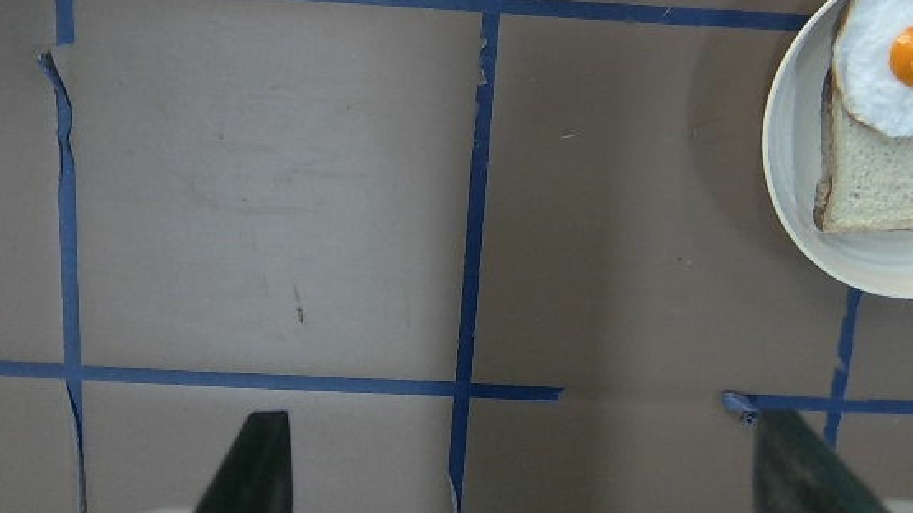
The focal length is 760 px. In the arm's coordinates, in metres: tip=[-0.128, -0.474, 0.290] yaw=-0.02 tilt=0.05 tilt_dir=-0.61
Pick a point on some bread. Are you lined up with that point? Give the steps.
Bread: at (882, 181)
Going straight down, the gripper lands at: (460, 182)
Gap right in the image ≈ 0.243 m
Gap up in the image ≈ -0.003 m
Image right, in the arm's axes = (cos(yaw), sin(yaw)) = (cos(-0.02), sin(-0.02)) = (1.000, -0.020)
Image up, in the arm's axes = (-sin(yaw), cos(yaw)) = (0.020, 1.000)
Move = gap right × image right + gap up × image up = 0.243 × (1.000, -0.020) + (-0.003) × (0.020, 1.000) = (0.243, -0.008) m
New position = tip + move = (-0.128, -0.474) + (0.243, -0.008) = (0.115, -0.482) m
Length of the move = √(0.243² + (-0.008)²) = 0.243 m
Lined up (within 0.02 m)? 0.243 ≥ 0.02, so no
